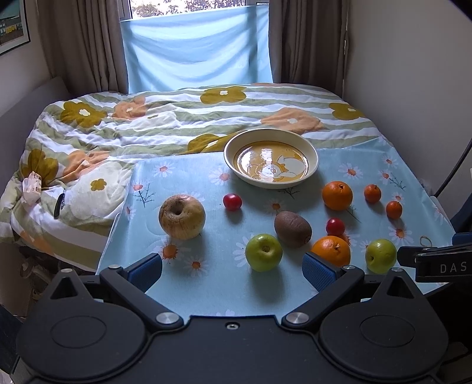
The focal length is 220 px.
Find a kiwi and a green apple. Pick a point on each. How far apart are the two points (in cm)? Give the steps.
Kiwi: pixel (292, 228), depth ~ 31.5 cm
Green apple: pixel (264, 251), depth ~ 28.8 cm
Gap across the image ~ 5.3 cm
Depth gap = 31.5 - 28.8 = 2.7 cm
Distance = sqrt(gap across the image**2 + depth gap**2) = sqrt(5.3**2 + 2.7**2) = 5.9 cm
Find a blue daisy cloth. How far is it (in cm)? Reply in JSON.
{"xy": [207, 278], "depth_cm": 30.5}
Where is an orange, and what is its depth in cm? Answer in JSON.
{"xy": [332, 248], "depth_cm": 27.1}
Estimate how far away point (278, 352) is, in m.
0.048
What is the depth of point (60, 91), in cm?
108.5
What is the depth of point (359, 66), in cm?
104.5
